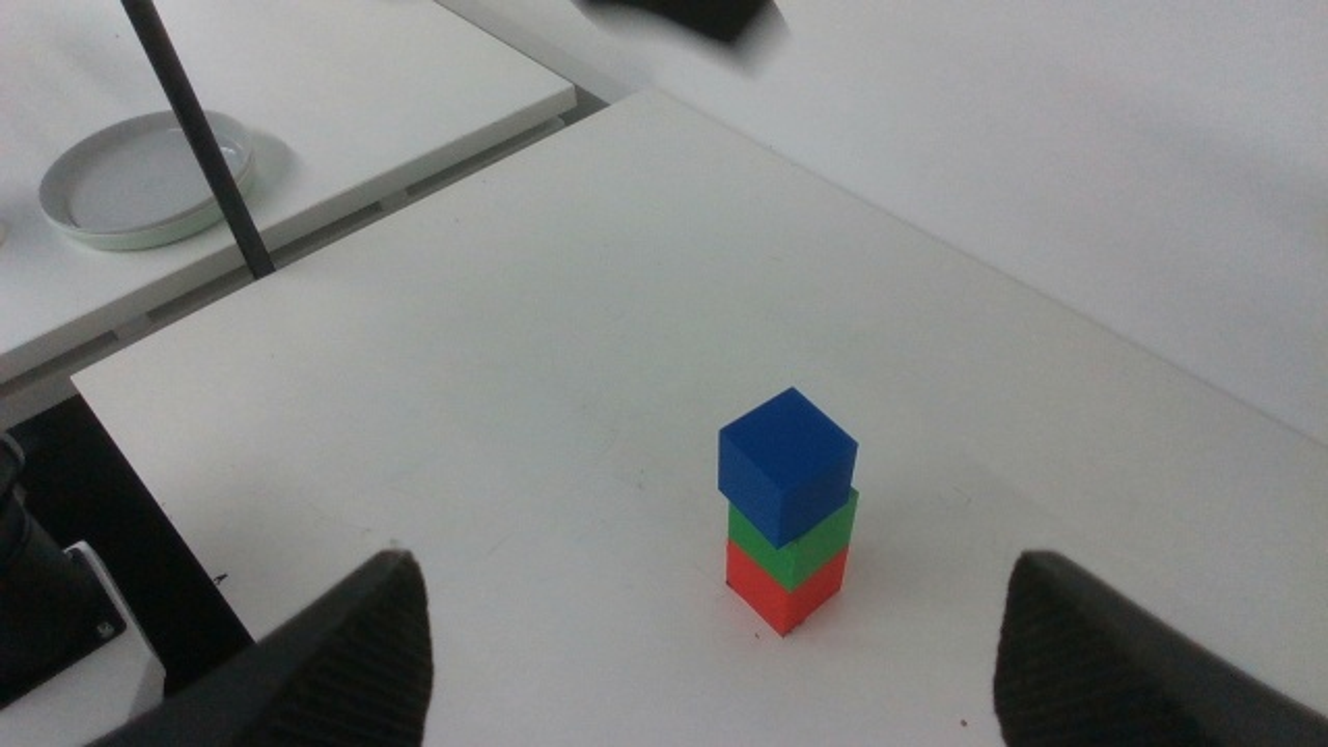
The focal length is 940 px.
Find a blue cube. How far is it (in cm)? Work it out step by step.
Position in the image: (785, 449)
Opposite edges: (743, 418), (832, 514)
Span in the image = sqrt((832 - 743)**2 + (514 - 418)**2) = 131 px
Real span ~ 6.9 cm
Distance from the camera = focal length * real span / span in the image = 940 * 6.9 / 131 = 49.5 cm
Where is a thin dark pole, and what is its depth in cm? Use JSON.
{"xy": [200, 146], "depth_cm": 64.4}
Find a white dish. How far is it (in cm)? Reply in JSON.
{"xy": [127, 196], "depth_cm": 83.3}
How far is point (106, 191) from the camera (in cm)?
83.9
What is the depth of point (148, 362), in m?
0.721
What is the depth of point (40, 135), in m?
0.916
